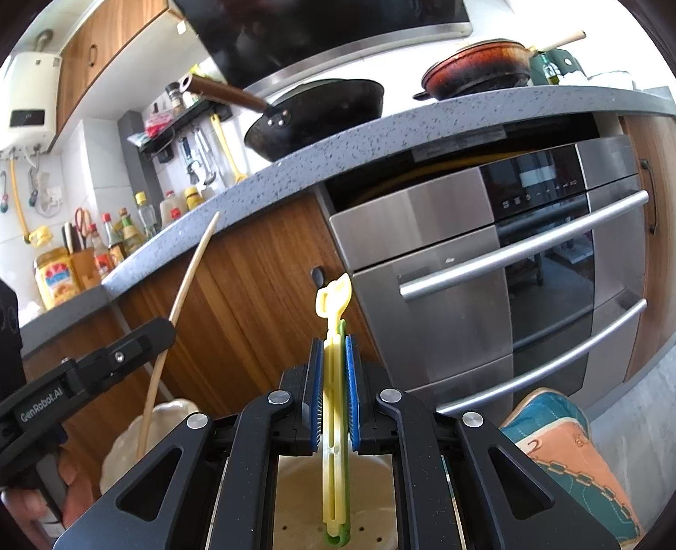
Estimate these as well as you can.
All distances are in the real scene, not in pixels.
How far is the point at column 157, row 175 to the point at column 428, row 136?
108.0 cm
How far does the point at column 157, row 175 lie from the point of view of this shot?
86.4 cm
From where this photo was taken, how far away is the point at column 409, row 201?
29.5 cm
